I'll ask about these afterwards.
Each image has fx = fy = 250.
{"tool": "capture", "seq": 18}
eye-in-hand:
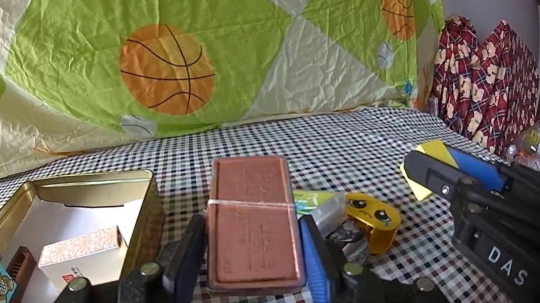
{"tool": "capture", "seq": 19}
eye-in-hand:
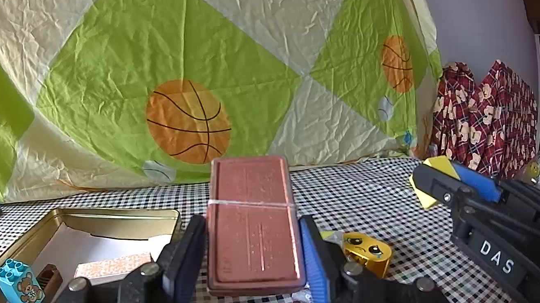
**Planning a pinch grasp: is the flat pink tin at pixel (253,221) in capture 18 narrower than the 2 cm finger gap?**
nope

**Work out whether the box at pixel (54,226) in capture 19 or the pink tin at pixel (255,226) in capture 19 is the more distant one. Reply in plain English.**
It would be the box.

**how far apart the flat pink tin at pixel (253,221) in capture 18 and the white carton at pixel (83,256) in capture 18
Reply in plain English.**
Just about 13.3 cm.

